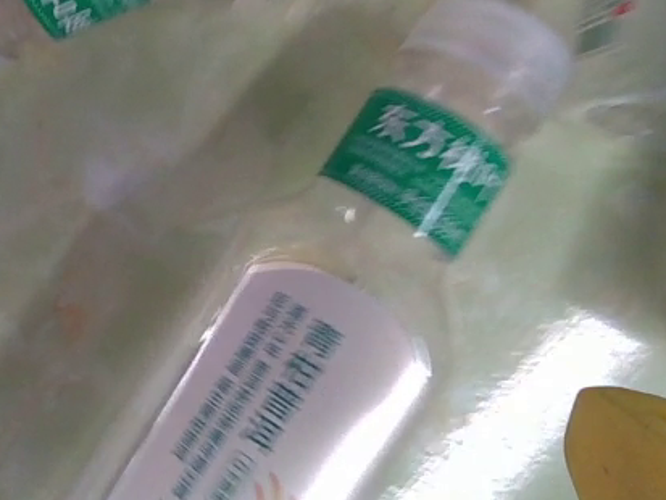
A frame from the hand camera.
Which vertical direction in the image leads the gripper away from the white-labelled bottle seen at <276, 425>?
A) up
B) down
A
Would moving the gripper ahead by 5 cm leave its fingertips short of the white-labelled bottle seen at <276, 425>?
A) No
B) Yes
A
